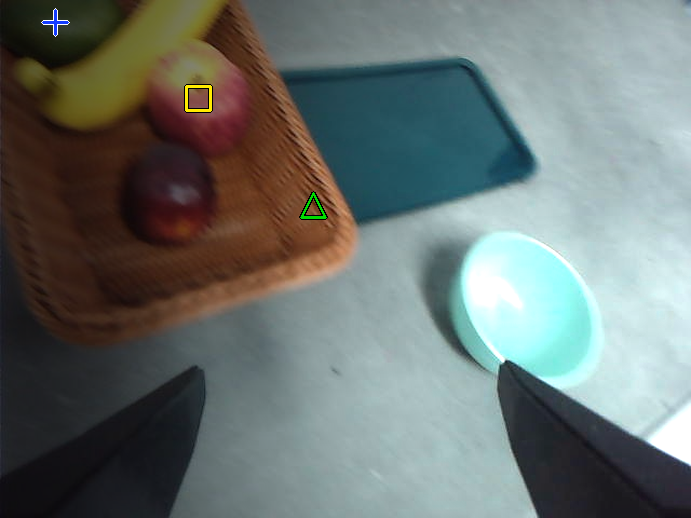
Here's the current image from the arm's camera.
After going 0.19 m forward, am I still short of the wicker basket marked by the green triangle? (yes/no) yes
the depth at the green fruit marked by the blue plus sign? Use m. 0.333 m
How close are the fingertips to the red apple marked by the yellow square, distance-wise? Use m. 0.269 m
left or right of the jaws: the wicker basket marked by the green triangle left
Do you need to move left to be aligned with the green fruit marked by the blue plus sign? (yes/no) yes
